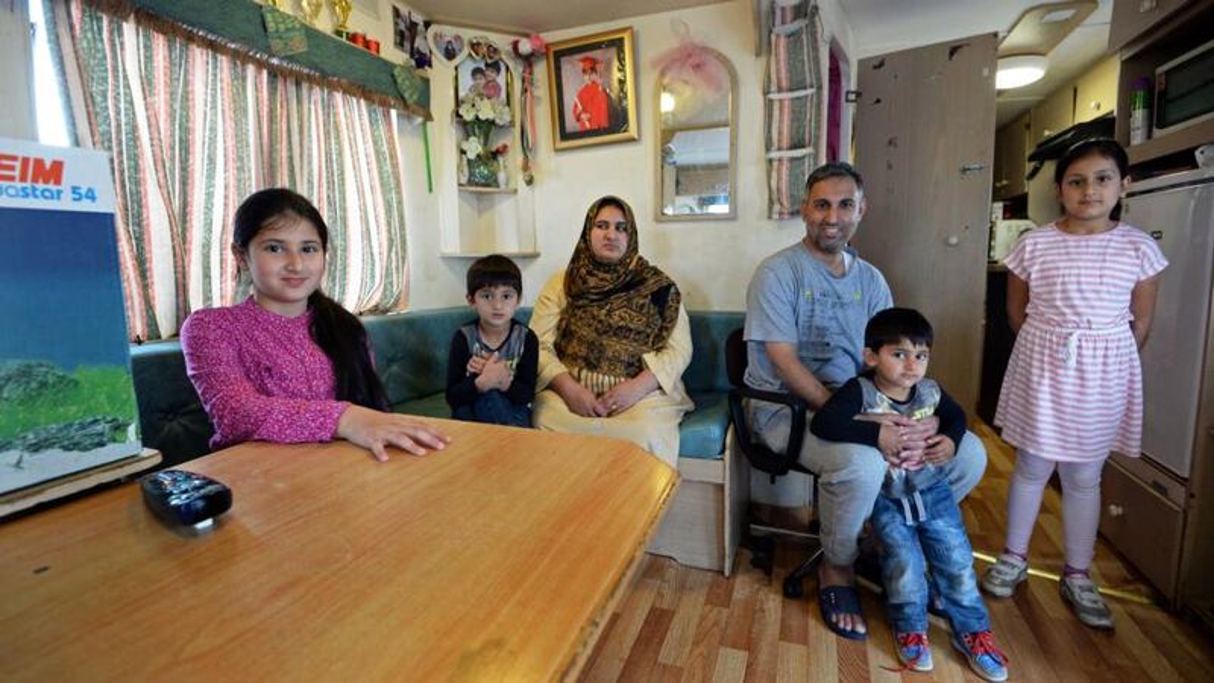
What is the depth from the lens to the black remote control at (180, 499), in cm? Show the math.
Opposite edges: (140, 487), (232, 506)
True span across the view ~ 9.0 cm
Span in pixels = sqrt((232 - 140)**2 + (506 - 487)**2) = 94 px
Focal length ~ 540 px
Depth = focal length * true span / span in pixels = 540 * 9.0 / 94 = 51.7 cm
